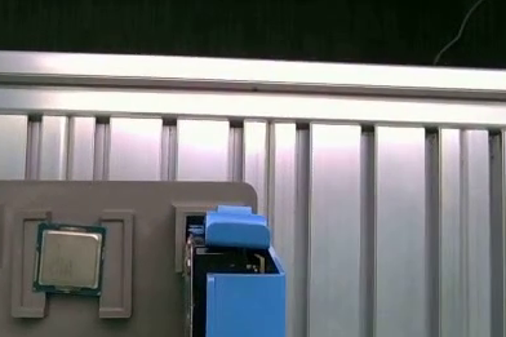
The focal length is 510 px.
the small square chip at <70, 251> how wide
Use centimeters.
3.5

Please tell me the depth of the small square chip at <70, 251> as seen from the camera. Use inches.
10.8

